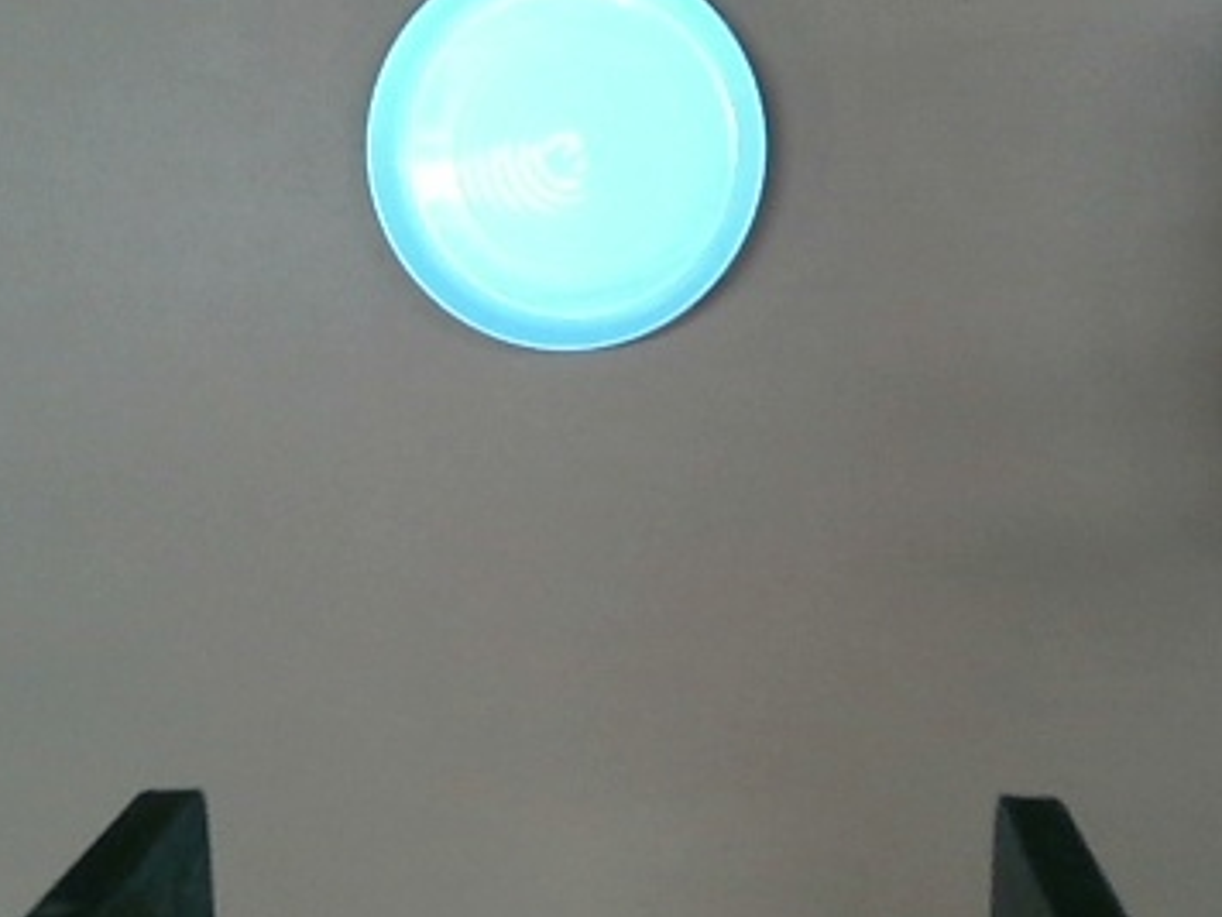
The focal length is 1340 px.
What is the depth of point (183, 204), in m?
0.645
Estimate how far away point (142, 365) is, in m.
0.653
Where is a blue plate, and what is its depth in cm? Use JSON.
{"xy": [561, 115], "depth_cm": 62.3}
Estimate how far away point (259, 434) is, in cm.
65.3
